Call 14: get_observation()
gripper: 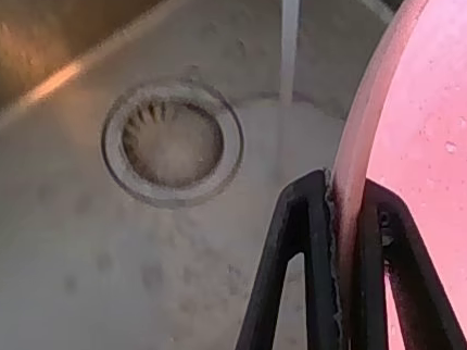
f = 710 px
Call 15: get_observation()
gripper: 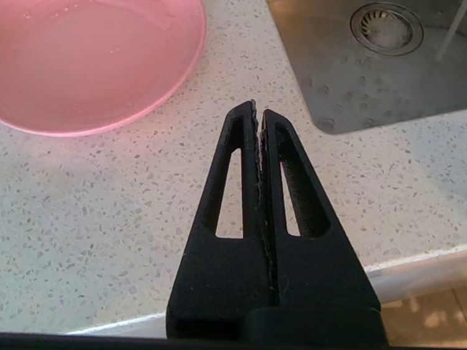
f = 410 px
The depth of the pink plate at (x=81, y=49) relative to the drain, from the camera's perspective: closer.
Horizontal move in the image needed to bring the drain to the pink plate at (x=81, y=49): left.
